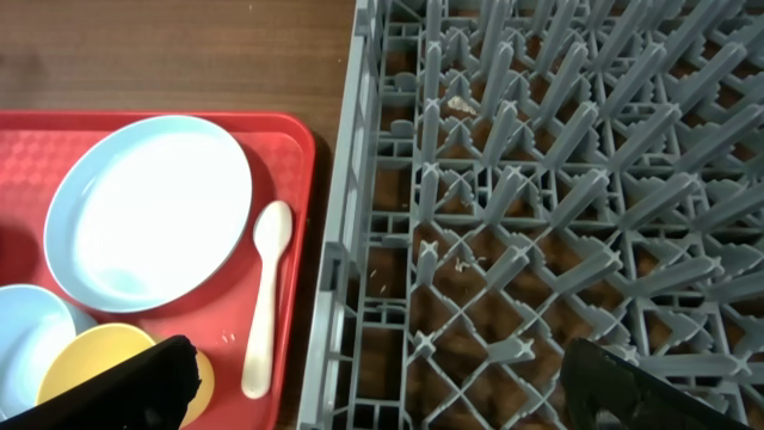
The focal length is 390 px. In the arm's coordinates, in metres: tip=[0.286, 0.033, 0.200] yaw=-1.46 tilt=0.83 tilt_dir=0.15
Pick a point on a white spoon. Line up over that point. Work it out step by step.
White spoon: at (271, 234)
Where the gripper would land: (393, 370)
Gap right in the picture ≈ -0.101 m
Gap up in the picture ≈ 0.107 m
Picture right, in the arm's axes = (cos(yaw), sin(yaw)) = (cos(-1.46), sin(-1.46)) = (0.111, -0.994)
Picture up, in the arm's axes = (-sin(yaw), cos(yaw)) = (0.994, 0.111)
Move = gap right × picture right + gap up × picture up = -0.101 × (0.111, -0.994) + 0.107 × (0.994, 0.111) = (0.095, 0.112) m
Goal = tip + move = (0.286, 0.033) + (0.095, 0.112) = (0.381, 0.145) m
Distance to move = √(0.095² + 0.112²) = 0.147 m
Lined up before the move (within 0.02 m)? 0.147 ≥ 0.02, so no
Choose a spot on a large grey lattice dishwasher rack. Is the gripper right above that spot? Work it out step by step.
Large grey lattice dishwasher rack: at (513, 90)
Where the gripper would land: (393, 370)
Gap right in the picture ≈ 0.113 m
Gap up in the picture ≈ 0.236 m
Picture right, in the arm's axes = (cos(yaw), sin(yaw)) = (cos(-1.46), sin(-1.46)) = (0.111, -0.994)
Picture up, in the arm's axes = (-sin(yaw), cos(yaw)) = (0.994, 0.111)
Move = gap right × picture right + gap up × picture up = 0.113 × (0.111, -0.994) + 0.236 × (0.994, 0.111) = (0.247, -0.086) m
Goal = tip + move = (0.286, 0.033) + (0.247, -0.086) = (0.533, -0.053) m
Distance to move = √(0.247² + (-0.086)²) = 0.262 m
Lined up (within 0.02 m)? 0.262 ≥ 0.02, so no
